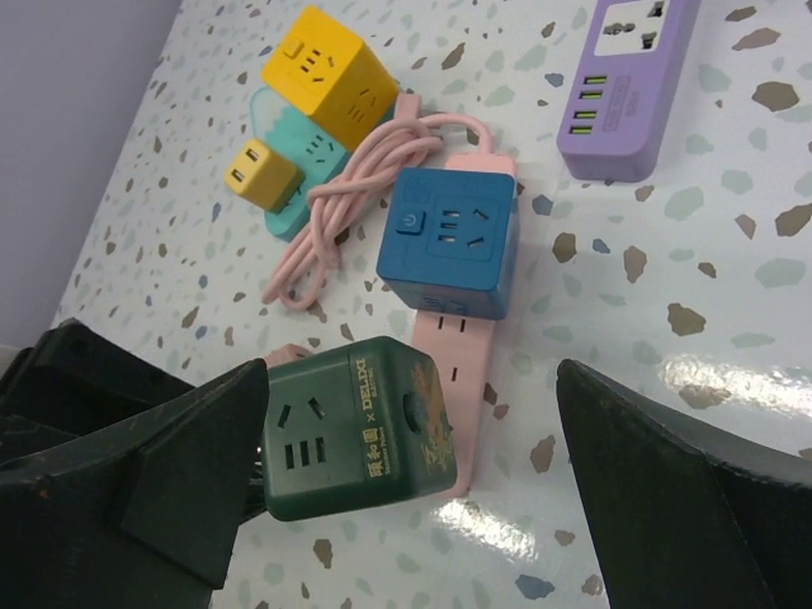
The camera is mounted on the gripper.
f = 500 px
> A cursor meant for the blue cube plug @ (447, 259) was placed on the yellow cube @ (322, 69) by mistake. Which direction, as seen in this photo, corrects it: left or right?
right
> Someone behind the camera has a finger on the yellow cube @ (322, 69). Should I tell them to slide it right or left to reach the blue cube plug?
right
